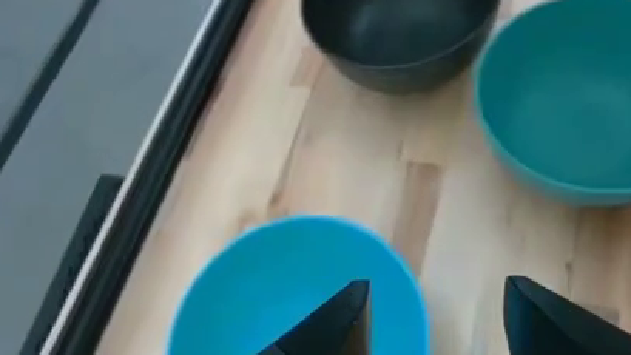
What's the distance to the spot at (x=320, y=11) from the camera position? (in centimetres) I'd say 40.7cm.
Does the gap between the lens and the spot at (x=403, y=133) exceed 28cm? Yes.
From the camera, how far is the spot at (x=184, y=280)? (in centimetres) The spot at (x=184, y=280) sits about 39.7cm away.
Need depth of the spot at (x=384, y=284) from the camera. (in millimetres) I'd say 295mm.
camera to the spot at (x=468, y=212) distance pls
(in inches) I'd say 13.8in.
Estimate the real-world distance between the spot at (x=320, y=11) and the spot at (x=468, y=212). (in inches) Roughly 7.7in.
